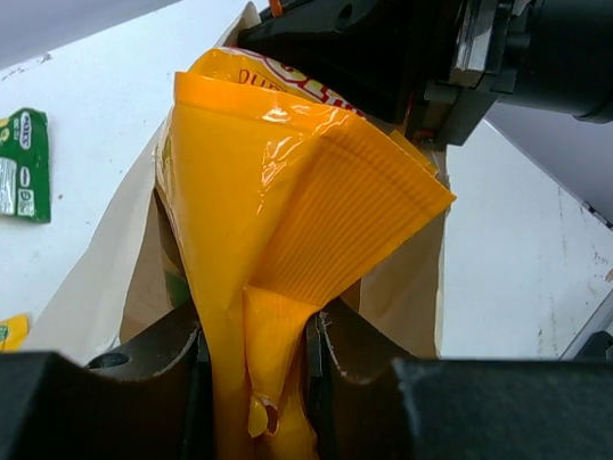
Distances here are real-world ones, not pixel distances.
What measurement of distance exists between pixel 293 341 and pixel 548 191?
0.623 m

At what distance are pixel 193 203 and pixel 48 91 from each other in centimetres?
56.8

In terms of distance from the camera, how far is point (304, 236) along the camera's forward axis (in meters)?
0.091

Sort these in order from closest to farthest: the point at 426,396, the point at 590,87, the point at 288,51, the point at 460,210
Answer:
the point at 426,396 < the point at 590,87 < the point at 288,51 < the point at 460,210

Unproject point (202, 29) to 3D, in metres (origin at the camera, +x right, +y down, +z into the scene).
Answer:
(-0.152, -0.294, 0.635)

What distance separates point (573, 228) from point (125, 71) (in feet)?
2.064

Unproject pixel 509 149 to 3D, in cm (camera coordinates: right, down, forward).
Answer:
(28.9, -11.5, 63.7)

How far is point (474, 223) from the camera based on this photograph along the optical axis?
567 millimetres

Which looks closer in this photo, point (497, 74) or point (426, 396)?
point (426, 396)

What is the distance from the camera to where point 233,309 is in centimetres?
8.7

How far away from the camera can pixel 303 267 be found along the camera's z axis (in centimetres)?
9.4

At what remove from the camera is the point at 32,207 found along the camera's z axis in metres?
0.458

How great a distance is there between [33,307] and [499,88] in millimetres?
463

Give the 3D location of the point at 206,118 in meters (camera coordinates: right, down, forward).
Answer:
(-0.020, -0.022, 0.088)

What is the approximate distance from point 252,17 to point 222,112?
0.407 ft

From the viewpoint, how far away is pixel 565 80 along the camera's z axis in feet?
0.411

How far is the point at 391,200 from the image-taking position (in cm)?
9.3

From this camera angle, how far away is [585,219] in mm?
604

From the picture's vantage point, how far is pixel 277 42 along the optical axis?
173 millimetres

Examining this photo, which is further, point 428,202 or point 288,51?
point 288,51

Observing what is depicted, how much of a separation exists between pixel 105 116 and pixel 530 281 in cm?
56.0

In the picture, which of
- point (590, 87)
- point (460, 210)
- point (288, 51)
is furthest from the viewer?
point (460, 210)

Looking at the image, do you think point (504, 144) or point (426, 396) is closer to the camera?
point (426, 396)
